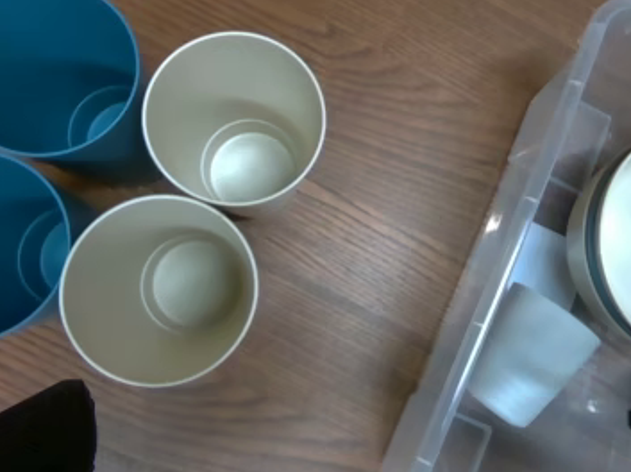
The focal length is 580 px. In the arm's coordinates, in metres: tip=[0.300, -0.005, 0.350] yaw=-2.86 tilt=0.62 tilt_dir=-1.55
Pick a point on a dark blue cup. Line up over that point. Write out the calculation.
Dark blue cup: pixel (43, 84)
Going straight down, the gripper lands at: (296, 312)
Offset right in the image ≈ -0.165 m
Offset up in the image ≈ 0.142 m
Image right, in the arm's axes = (cos(yaw), sin(yaw)) = (cos(-2.86), sin(-2.86)) = (-0.961, -0.278)
Image up, in the arm's axes = (-sin(yaw), cos(yaw)) = (0.278, -0.961)
Move = offset right × image right + offset up × image up = -0.165 × (-0.961, -0.278) + 0.142 × (0.278, -0.961) = (0.198, -0.091) m
Goal = tip + move = (0.300, -0.005) + (0.198, -0.091) = (0.498, -0.096) m
Distance to move = √(0.198² + (-0.091)²) = 0.218 m
Lined up before the move (within 0.02 m)? 0.218 ≥ 0.02, so no
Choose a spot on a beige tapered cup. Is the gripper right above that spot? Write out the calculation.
Beige tapered cup: pixel (233, 99)
Going straight down, the gripper lands at: (296, 312)
Offset right in the image ≈ -0.049 m
Offset up in the image ≈ 0.142 m
Image right, in the arm's axes = (cos(yaw), sin(yaw)) = (cos(-2.86), sin(-2.86)) = (-0.961, -0.278)
Image up, in the arm's axes = (-sin(yaw), cos(yaw)) = (0.278, -0.961)
Move = offset right × image right + offset up × image up = -0.049 × (-0.961, -0.278) + 0.142 × (0.278, -0.961) = (0.087, -0.123) m
Goal = tip + move = (0.300, -0.005) + (0.087, -0.123) = (0.387, -0.128) m
Distance to move = √(0.087² + (-0.123)²) = 0.151 m
Lined up (within 0.02 m)? 0.151 ≥ 0.02, so no
